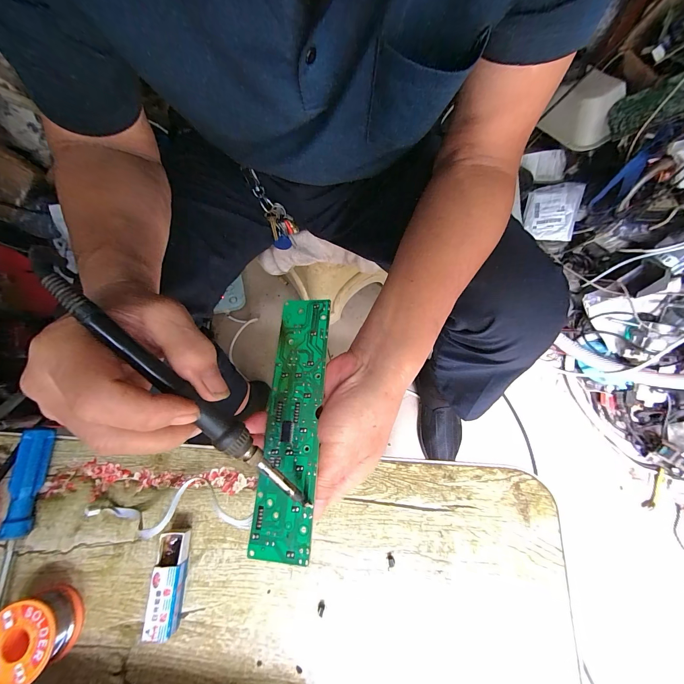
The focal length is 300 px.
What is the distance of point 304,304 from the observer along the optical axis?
28.4cm

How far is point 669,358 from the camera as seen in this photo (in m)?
0.744

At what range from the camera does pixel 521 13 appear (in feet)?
0.638

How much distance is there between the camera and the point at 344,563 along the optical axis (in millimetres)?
262

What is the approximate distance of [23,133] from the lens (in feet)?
2.194

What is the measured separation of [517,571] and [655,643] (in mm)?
734

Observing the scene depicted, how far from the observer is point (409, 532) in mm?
271

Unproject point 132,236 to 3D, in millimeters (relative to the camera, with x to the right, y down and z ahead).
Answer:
(-185, -93, 264)

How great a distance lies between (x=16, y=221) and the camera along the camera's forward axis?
656 mm

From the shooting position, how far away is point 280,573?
26.1cm

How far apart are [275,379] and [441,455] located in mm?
555

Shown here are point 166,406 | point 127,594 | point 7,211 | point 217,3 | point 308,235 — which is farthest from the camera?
point 7,211

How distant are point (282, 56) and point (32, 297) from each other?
86.6 centimetres

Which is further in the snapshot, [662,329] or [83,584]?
[662,329]

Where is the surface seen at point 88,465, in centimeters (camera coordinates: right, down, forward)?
(-24.4, 11.8, 28.7)

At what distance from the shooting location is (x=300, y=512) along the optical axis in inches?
8.61

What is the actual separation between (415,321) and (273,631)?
0.925 ft

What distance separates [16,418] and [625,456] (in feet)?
3.680

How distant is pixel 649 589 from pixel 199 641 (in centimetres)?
92.7

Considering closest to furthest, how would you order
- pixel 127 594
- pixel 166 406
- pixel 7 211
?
pixel 166 406 → pixel 127 594 → pixel 7 211

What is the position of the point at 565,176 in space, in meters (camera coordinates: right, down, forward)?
(0.616, -0.458, 0.831)

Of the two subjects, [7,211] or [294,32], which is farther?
[7,211]

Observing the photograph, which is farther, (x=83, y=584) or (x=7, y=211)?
(x=7, y=211)
